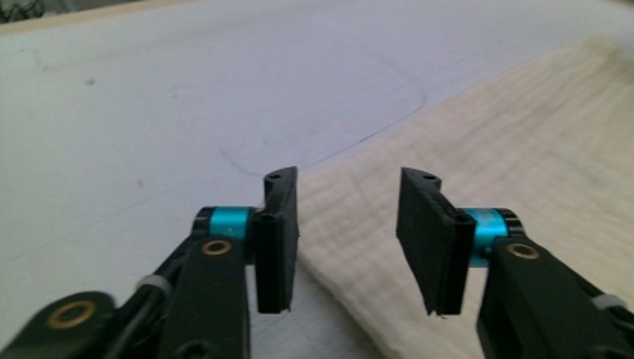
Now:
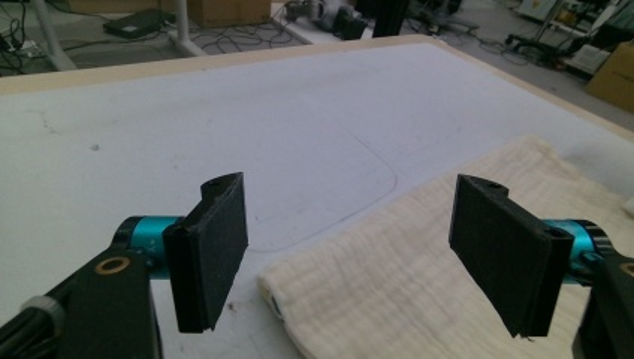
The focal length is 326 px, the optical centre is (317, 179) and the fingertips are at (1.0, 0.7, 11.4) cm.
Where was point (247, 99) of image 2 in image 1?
[252, 25]
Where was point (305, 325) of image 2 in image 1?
[318, 248]
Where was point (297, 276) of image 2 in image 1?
[308, 195]
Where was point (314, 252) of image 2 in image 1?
[329, 169]
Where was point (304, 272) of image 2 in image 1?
[316, 191]
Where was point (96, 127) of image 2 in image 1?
[91, 62]
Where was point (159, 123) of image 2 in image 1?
[157, 54]
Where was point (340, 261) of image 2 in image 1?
[358, 178]
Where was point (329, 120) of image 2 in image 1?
[346, 40]
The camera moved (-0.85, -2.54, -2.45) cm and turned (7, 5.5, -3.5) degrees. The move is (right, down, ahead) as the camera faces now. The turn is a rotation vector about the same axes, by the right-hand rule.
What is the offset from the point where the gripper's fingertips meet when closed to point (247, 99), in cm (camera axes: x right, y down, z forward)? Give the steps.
Match in image 1: (252, 25)
Lens distortion: small
Corrected for the turn = (252, 25) rotated by (-7, -5.5, 3.5) degrees = (231, 64)
Disparity in y = 64 − 99 = -35 px
Pixels from centre = 64 − 179 = -115 px
Depth = (focal length × move down − pixels from centre × move ahead) / disparity = (326 × (-2.54) − (-115) × (-2.45)) / (-35) = (-828.04 − 281.75) / (-35) = -1109.79 / (-35) = 31.7 cm
Right of the camera = (x − centre x) × depth / focal length = (247 − 317) × 31.7 / 326 = -6.8 cm
Down from the camera = (y − centre y) × depth / focal length = (99 − 179) × 31.7 / 326 = -7.8 cm
Offset = (right, down, depth) − fingertips = (-6.8, -7.8, 31.7) − (1.0, 0.7, 11.4) = (-7.8, -8.5, 20.3) cm
Would closing now pinch that exact spot? no
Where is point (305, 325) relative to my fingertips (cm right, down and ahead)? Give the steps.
Match in image 1: (318, 248)
Lens distortion: small
Corrected for the turn = (318, 248) rotated by (-7, -5.5, 3.5) degrees = (280, 290)
Disparity in y = 290 − 325 = -35 px
Pixels from centre = 290 − 179 = 111 px
Depth = (focal length × move down − pixels from centre × move ahead) / disparity = (326 × (-2.54) − 111 × (-2.45)) / (-35) = (-828.04 − (-271.95)) / (-35) = -556.09 / (-35) = 15.9 cm
Right of the camera = (x − centre x) × depth / focal length = (305 − 317) × 15.9 / 326 = -0.6 cm
Down from the camera = (y − centre y) × depth / focal length = (325 − 179) × 15.9 / 326 = 7.1 cm
Offset = (right, down, depth) − fingertips = (-0.6, 7.1, 15.9) − (1.0, 0.7, 11.4) = (-1.6, 6.4, 4.5) cm
Would closing now pinch that exact spot? no
